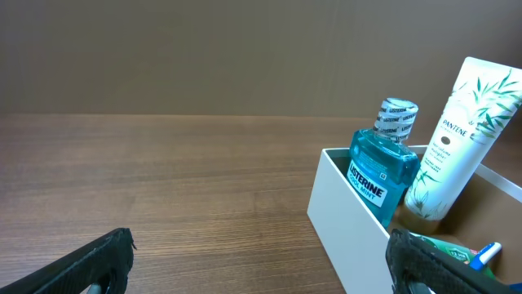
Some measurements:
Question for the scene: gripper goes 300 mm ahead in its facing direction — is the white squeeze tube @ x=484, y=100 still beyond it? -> No.
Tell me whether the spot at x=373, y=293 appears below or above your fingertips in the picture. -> Below.
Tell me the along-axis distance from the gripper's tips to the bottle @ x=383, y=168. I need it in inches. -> 5.9
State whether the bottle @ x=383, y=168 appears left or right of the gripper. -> right
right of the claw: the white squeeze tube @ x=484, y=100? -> Yes.
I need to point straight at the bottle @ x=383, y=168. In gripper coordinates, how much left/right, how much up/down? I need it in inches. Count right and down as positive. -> 4.7, 2.3
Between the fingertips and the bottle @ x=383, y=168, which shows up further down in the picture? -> The fingertips.
